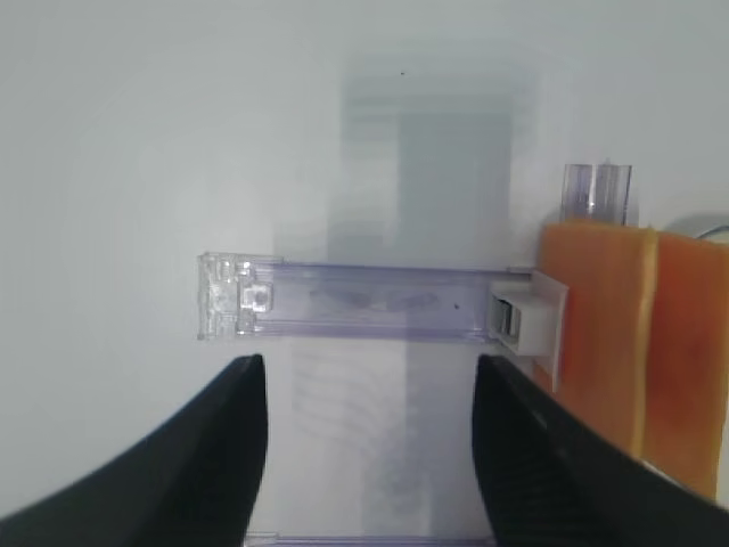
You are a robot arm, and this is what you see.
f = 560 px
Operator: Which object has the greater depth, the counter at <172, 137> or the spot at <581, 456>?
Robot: The counter at <172, 137>.
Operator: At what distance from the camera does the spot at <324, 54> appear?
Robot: 249 mm.
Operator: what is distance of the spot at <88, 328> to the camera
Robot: 259 mm.
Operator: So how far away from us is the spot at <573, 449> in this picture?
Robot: 80 mm.
